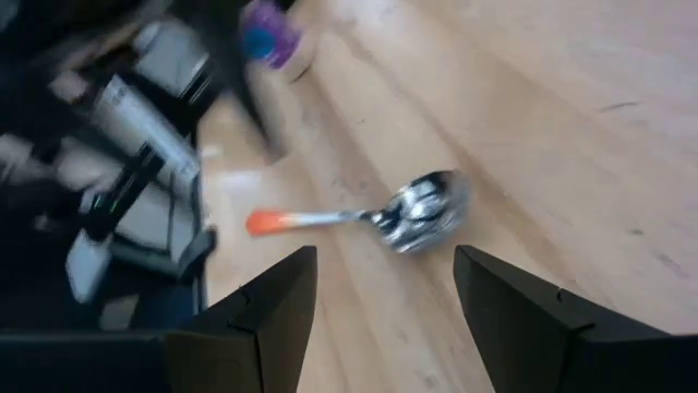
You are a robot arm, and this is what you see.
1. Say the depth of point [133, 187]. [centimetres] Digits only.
53.4
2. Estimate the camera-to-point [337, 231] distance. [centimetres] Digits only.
22.5
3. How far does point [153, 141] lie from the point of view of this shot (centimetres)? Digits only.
43.2
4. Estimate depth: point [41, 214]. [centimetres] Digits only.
51.2
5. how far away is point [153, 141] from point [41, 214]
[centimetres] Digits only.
24.4
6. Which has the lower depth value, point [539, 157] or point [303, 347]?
point [303, 347]
